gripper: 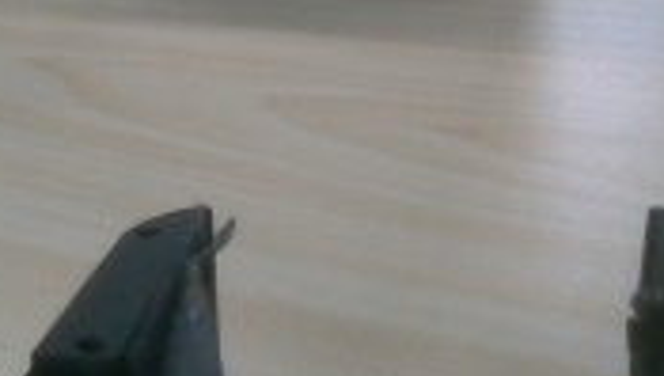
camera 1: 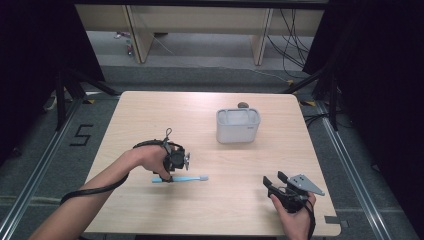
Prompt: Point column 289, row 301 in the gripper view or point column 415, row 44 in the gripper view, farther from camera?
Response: I'd go with point column 415, row 44 in the gripper view.

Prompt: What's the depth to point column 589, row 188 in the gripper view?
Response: 182 mm from the camera.

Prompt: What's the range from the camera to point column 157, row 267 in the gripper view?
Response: It's about 84 mm away.

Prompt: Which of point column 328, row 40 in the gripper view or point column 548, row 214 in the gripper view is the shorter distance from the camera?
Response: That's point column 548, row 214 in the gripper view.

